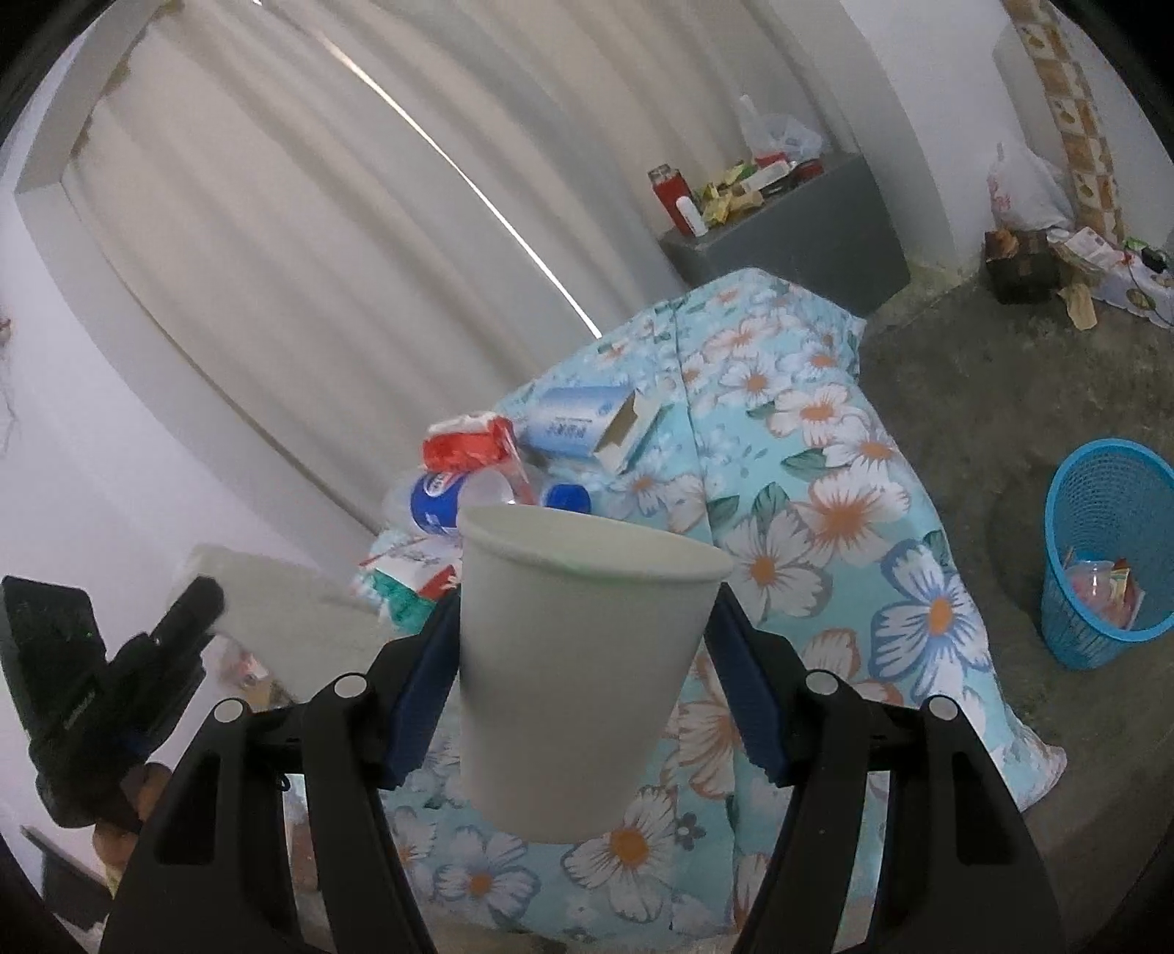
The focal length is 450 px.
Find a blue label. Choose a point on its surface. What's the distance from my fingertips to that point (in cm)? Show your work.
Where the fingertips would meet: at (585, 609), depth: about 12.9 cm
Blue label: at (434, 494), depth: about 36.7 cm
Forward = object depth - fingertip depth = 36.7 - 12.9 = 23.8 cm
Right of the fingertips: about -12.6 cm
Down from the fingertips: about -2.8 cm
Total distance = sqrt(forward^2 + right^2 + down^2) = sqrt(23.8^2 + (-12.6)^2 + (-2.8)^2) = 27.1 cm
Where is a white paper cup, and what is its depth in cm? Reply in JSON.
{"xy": [585, 617], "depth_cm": 8.0}
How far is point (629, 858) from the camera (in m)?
0.15
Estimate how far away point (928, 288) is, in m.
0.86
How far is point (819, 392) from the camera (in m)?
0.27
